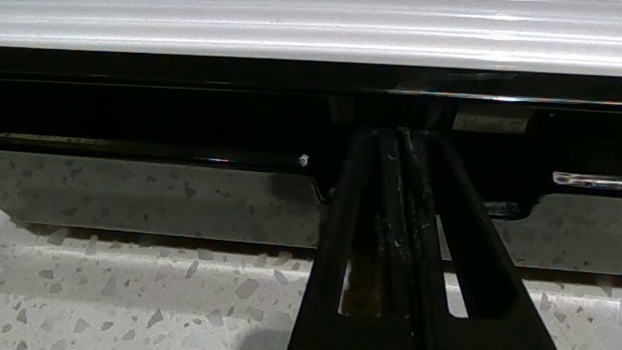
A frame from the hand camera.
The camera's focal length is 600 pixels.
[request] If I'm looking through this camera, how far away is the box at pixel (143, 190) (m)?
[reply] roughly 0.134 m
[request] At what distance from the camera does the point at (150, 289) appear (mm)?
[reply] roughly 165 mm
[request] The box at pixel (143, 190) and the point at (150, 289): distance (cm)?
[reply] roughly 4.2 cm
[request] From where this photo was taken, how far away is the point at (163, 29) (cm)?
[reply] roughly 12.0 cm
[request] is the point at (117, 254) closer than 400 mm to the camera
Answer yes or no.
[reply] yes
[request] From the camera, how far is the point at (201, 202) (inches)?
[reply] roughly 5.3 in
